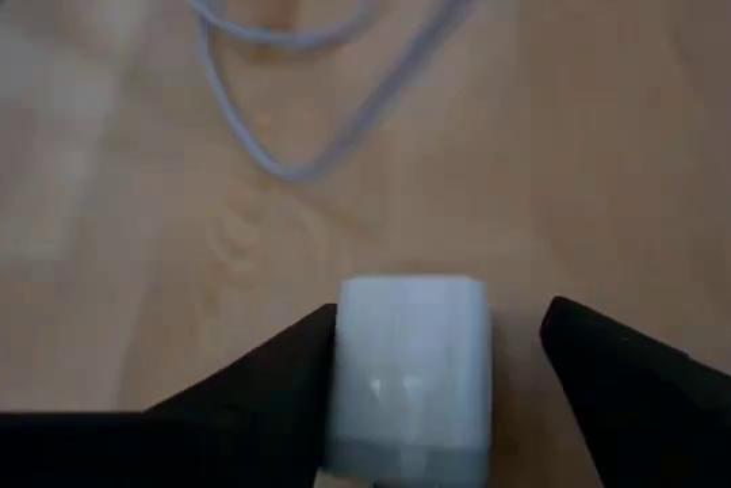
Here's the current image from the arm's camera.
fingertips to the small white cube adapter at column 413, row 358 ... 2.4 cm
